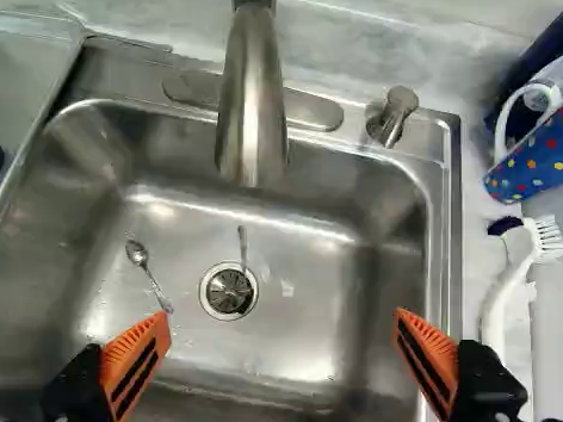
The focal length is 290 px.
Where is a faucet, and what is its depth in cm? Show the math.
Pixel: (251, 95)
Opposite edges: (223, 70), (280, 70)
Size in pixels = 280 - 223 = 57 px
True size ≈ 3.7 cm
Depth = focal length * true size / size in pixels = 290 * 3.7 / 57 = 18.8 cm
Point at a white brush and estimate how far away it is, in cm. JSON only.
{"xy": [512, 274], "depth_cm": 35.5}
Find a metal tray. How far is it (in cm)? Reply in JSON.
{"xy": [1, 43], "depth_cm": 40.7}
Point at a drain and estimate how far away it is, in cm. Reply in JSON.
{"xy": [230, 292], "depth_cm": 55.1}
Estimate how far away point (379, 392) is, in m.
0.40
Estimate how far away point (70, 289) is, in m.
0.48
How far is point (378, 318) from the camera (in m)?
0.45
